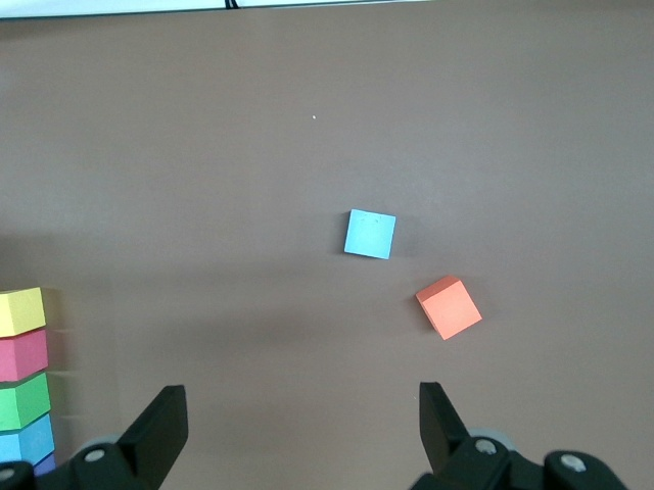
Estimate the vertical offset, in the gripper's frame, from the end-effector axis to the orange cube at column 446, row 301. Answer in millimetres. Down 59 mm.
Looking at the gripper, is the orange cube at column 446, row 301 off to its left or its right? Right.
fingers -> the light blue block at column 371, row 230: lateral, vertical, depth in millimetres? Right 71 mm, up 38 mm and forward 379 mm.
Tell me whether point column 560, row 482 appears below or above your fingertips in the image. Below.
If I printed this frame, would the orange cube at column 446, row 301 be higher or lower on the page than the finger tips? Higher.
